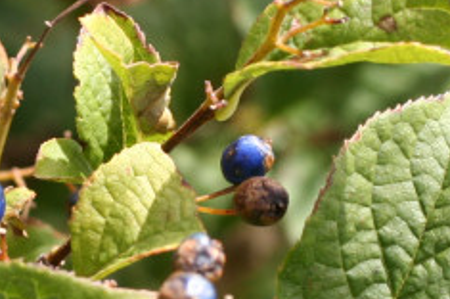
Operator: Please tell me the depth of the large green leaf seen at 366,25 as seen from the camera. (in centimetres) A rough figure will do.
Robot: About 22 cm
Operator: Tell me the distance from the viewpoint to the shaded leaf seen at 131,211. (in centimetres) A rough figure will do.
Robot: About 21 cm
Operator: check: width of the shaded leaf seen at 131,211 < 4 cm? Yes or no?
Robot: Yes
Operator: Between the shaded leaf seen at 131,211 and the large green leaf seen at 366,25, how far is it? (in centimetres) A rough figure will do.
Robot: About 4 cm
